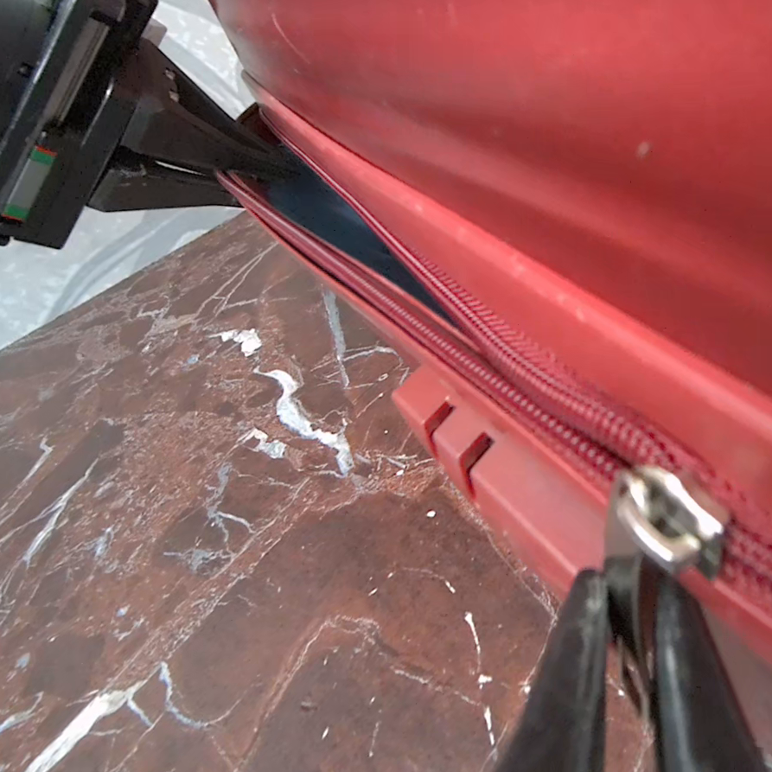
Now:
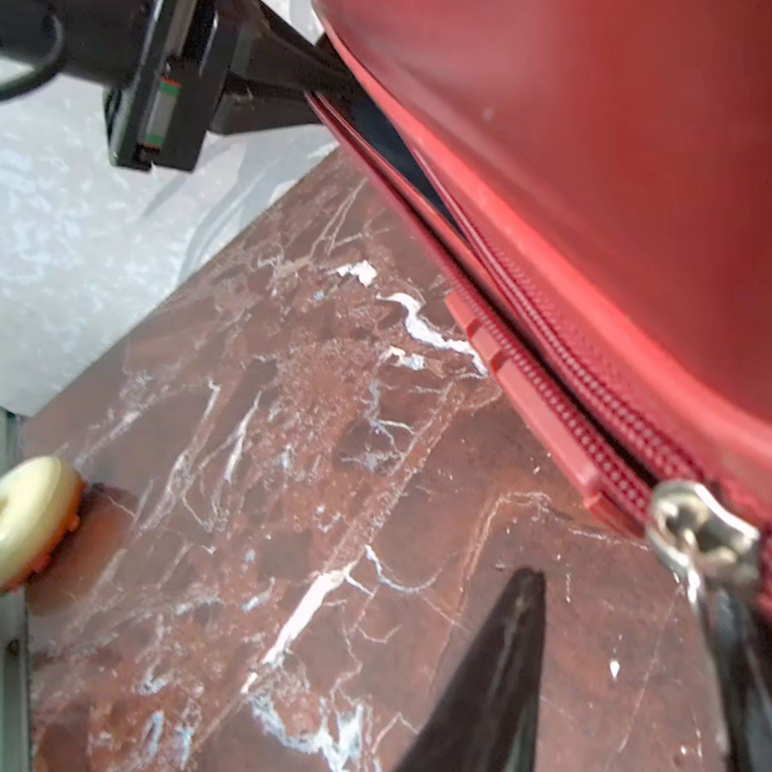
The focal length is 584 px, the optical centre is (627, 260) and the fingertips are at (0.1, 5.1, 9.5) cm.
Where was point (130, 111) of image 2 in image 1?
out of view
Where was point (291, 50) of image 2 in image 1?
[201, 127]
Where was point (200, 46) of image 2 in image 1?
[87, 115]
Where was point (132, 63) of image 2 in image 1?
[0, 126]
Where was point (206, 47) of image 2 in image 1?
[93, 117]
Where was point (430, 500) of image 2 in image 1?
[249, 614]
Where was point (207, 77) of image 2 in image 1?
[91, 148]
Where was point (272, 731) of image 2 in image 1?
out of view
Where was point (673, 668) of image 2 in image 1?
out of view
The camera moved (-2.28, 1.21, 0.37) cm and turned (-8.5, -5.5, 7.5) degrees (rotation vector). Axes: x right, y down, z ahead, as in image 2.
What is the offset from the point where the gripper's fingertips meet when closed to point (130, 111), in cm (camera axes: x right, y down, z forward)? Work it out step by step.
In image 1: out of view, so can't triangulate
Depth ≈ 23.5 cm
Right of the camera ≈ -20.0 cm
Down from the camera ≈ -5.6 cm
Offset = (right, down, depth) - fingertips = (-20.0, -5.6, 23.5) - (0.1, 5.1, 9.5) = (-20.1, -10.7, 14.0) cm
Between the fingers? no
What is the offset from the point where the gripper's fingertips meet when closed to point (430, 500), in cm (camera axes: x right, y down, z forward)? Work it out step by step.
In image 1: (249, 614)
Lens distortion: small, but non-square pixels can throw off triangulation
Depth ≈ 25.2 cm
Right of the camera ≈ -8.5 cm
Down from the camera ≈ 9.6 cm
Offset = (right, down, depth) - fingertips = (-8.5, 9.6, 25.2) - (0.1, 5.1, 9.5) = (-8.6, 4.5, 15.7) cm
Between the fingers? no
